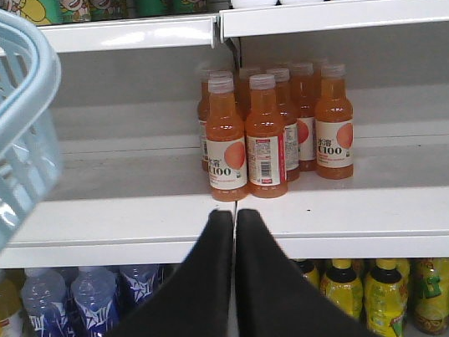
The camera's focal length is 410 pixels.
Question: How far sideways, vertically and forward or back is the light blue slotted plastic basket from the tool tip?
Answer: Head 14.3 centimeters left, 1.8 centimeters up and 17.2 centimeters forward.

